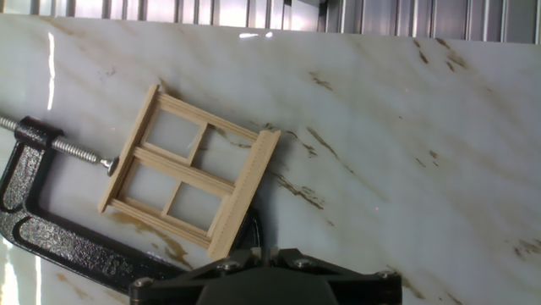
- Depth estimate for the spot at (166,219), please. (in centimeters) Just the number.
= 42.4
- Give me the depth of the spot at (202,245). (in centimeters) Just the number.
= 41.8
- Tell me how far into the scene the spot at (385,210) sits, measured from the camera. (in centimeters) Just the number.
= 42.9
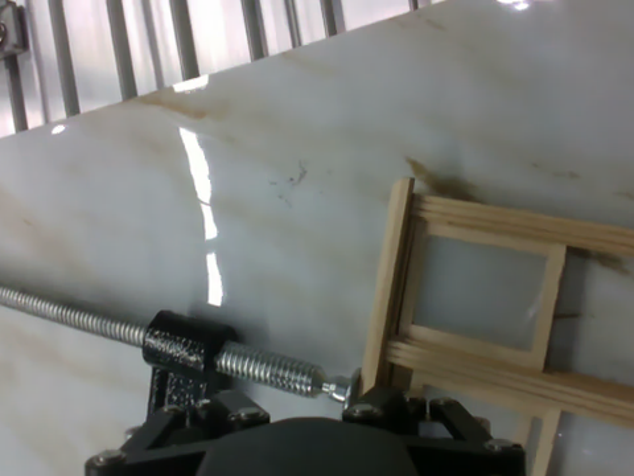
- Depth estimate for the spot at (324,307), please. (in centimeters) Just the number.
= 28.5
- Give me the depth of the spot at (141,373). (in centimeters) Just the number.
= 32.9
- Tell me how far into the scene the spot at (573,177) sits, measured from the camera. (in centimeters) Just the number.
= 23.9
